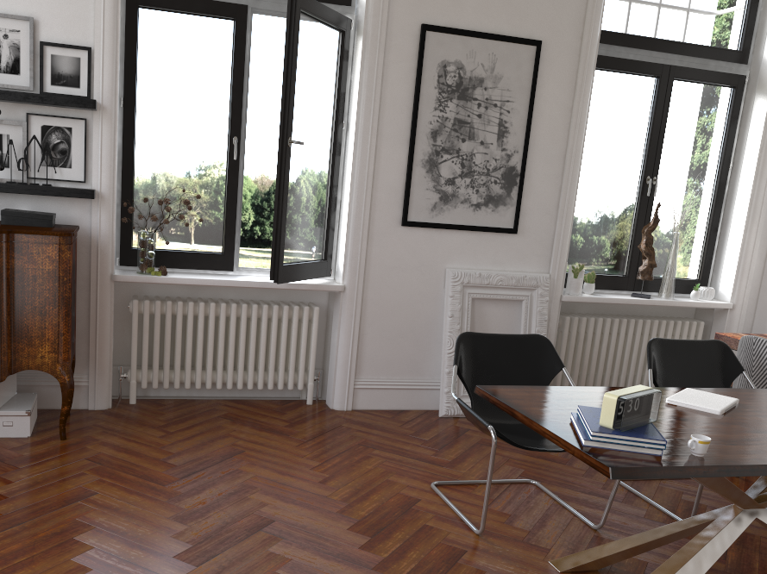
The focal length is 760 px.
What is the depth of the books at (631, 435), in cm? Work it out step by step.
Endpoints: (582, 423), (661, 434)
Real size ≈ 29.4 cm
Size in pixels = √((661 − 582)² + (434 − 423)²) = 80 px
Depth = focal length × real size / size in pixels = 760 × 29.4 / 80 = 279.3 cm
